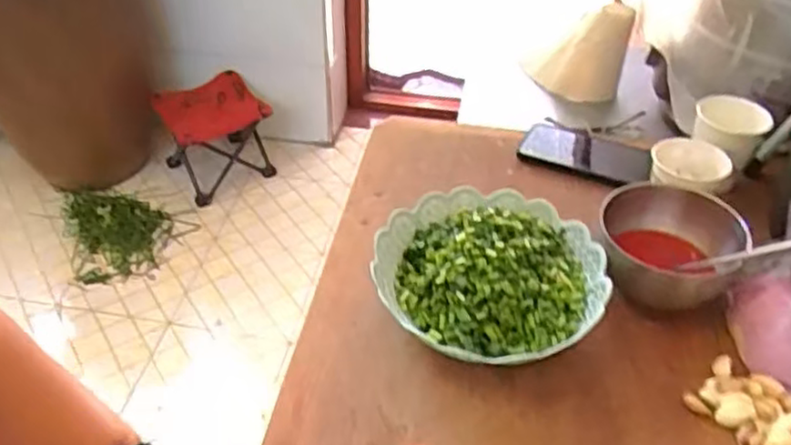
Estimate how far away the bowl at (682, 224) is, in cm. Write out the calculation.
Endpoints: (602, 245), (753, 245)
Actual span ~ 14.1 cm
Span in the image = 753 - 602 = 151 px
Focal length ~ 710 px
Distance = focal length * actual span / span in the image = 710 * 14.1 / 151 = 66.3 cm
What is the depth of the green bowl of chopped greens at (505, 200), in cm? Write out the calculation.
Endpoints: (370, 278), (611, 278)
Actual span ~ 22.0 cm
Span in the image = 611 - 370 = 241 px
Distance = focal length * actual span / span in the image = 710 * 22.0 / 241 = 64.8 cm
